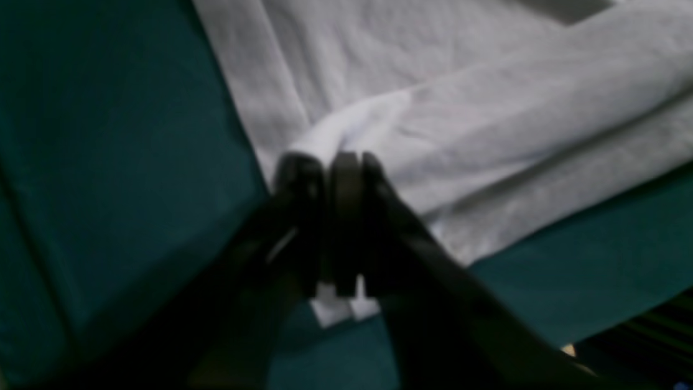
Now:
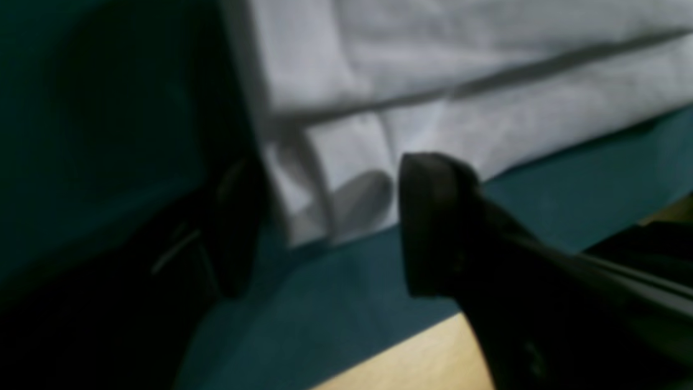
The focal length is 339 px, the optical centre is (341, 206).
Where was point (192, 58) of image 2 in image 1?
[243, 193]
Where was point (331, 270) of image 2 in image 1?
[364, 332]
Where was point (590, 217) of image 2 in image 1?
[670, 263]
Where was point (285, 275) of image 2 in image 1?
[325, 337]
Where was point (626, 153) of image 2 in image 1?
out of view
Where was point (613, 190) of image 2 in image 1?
out of view
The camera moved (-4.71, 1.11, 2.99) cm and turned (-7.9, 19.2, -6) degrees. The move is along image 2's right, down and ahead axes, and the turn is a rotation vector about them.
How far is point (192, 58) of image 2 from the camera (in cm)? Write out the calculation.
Match in image 1: (243, 193)
Lens distortion: small
With the camera's turn undone = (243, 193) rotated by (7.9, -19.2, 6) degrees = (102, 120)
Parallax in x = 102 − 192 = -90 px
Pixels from centre = 102 − 341 = -239 px
Depth = (focal length × move right − pixels from centre × move ahead) ÷ parallax = (339 × (-4.71) − (-239) × 2.99) ÷ (-90) = (-1596.69 − (-714.61)) ÷ (-90) = -882.08 ÷ (-90) = 9.8 cm
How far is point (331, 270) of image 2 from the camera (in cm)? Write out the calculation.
Match in image 1: (364, 332)
Lens distortion: small
With the camera's turn undone = (364, 332) rotated by (7.9, -19.2, 6) degrees = (238, 280)
Parallax in x = 238 − 331 = -93 px
Pixels from centre = 238 − 341 = -103 px
Depth = (focal length × move right − pixels from centre × move ahead) ÷ parallax = (339 × (-4.71) − (-103) × 2.99) ÷ (-93) = (-1596.69 − (-307.97)) ÷ (-93) = -1288.72 ÷ (-93) = 13.9 cm
